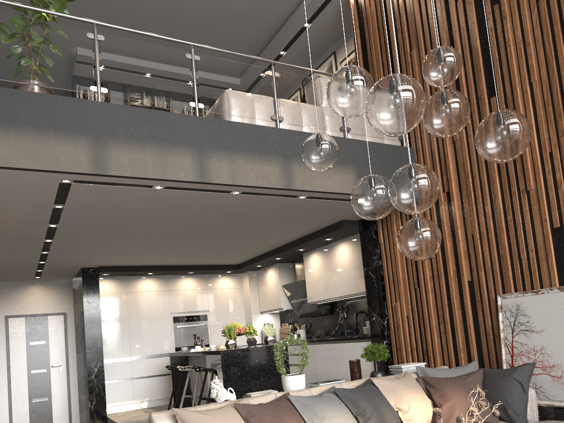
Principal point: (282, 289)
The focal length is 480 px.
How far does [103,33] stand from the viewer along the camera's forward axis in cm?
400

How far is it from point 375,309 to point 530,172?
2399 mm

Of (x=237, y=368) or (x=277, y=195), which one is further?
(x=237, y=368)

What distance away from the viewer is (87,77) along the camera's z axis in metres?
3.90

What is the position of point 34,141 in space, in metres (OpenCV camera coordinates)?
(-1.83, -1.10, 3.57)

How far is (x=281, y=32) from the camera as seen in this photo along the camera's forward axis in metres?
7.27

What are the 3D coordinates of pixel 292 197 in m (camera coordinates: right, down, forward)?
(0.11, -0.95, 4.93)

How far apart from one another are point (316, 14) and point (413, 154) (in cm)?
294

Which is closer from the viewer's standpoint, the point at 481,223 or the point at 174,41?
the point at 174,41

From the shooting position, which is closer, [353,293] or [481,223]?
[481,223]

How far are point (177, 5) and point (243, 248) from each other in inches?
138

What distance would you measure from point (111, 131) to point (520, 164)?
11.7 feet

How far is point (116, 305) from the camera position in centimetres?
827

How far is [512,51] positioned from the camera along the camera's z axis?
4393 mm

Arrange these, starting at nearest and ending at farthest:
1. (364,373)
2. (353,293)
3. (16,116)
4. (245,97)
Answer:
(16,116), (245,97), (364,373), (353,293)

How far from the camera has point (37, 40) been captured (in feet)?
12.3

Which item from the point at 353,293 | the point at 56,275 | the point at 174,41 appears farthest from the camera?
the point at 56,275

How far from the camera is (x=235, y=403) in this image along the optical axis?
341 centimetres

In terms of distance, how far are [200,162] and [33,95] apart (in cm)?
134

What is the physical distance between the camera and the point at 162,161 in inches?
159

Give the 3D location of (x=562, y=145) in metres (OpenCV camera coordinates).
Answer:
(2.35, -1.21, 4.04)

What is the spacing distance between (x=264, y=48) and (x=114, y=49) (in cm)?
448

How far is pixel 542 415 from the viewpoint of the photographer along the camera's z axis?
4.12 meters
